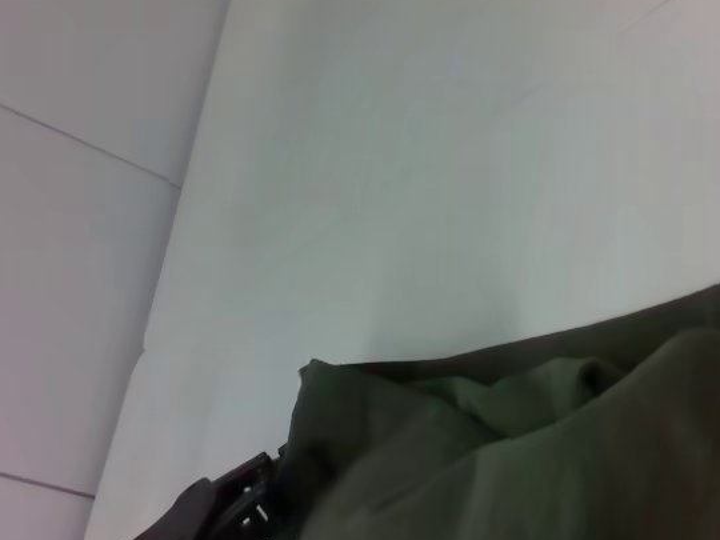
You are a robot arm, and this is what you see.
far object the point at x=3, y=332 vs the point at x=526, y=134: The point at x=3, y=332.
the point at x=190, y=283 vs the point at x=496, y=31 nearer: The point at x=496, y=31.
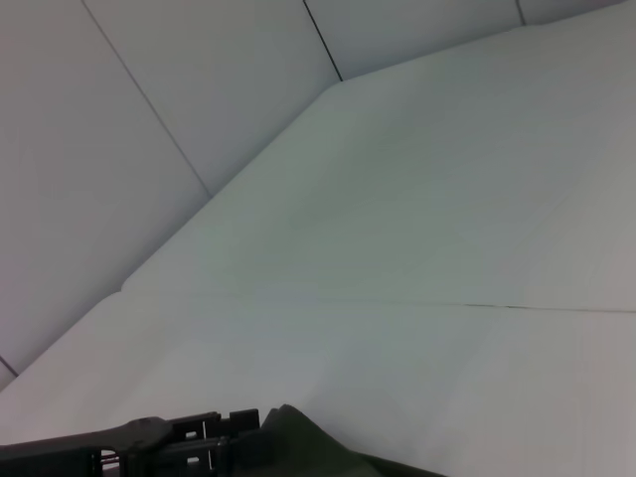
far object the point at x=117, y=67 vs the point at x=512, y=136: The point at x=117, y=67.
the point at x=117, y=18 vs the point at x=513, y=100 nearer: The point at x=513, y=100.
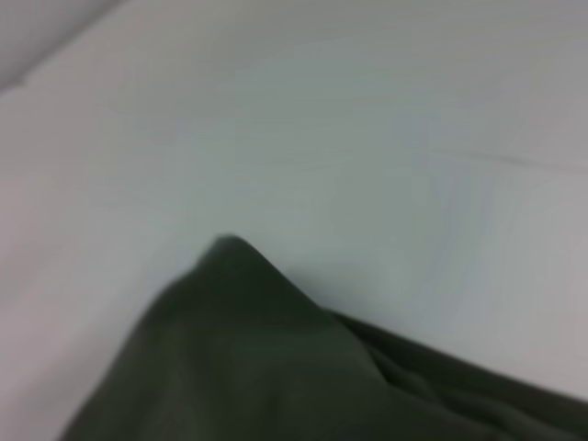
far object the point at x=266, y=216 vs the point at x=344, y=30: The point at x=344, y=30.
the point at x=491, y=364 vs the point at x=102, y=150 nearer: The point at x=491, y=364.
